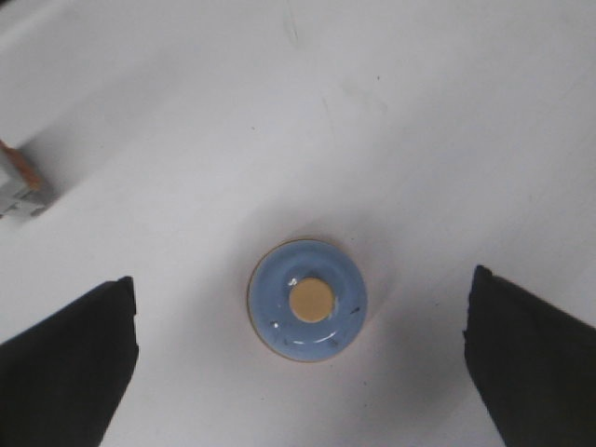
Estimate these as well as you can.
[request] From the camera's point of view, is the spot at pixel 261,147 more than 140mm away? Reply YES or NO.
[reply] YES
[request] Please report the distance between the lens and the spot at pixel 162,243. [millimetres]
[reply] 246mm
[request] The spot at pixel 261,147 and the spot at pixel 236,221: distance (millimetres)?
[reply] 44mm
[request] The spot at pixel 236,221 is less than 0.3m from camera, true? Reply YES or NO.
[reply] YES
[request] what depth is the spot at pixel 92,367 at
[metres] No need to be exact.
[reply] 0.08m
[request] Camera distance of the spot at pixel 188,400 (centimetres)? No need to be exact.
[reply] 23cm
